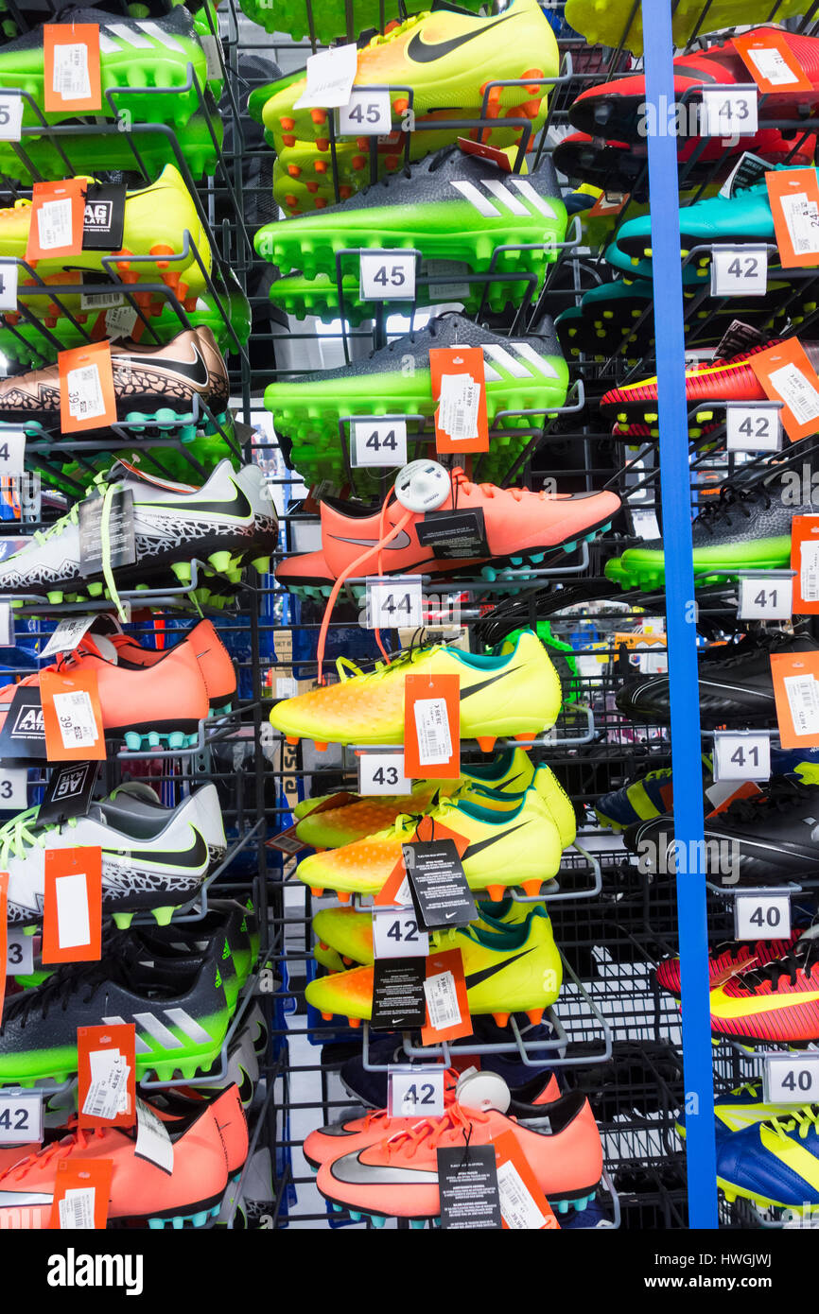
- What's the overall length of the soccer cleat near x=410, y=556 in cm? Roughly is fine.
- approximately 31 cm
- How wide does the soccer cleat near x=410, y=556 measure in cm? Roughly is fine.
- approximately 9 cm
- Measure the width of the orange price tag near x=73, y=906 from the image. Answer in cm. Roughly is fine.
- approximately 5 cm
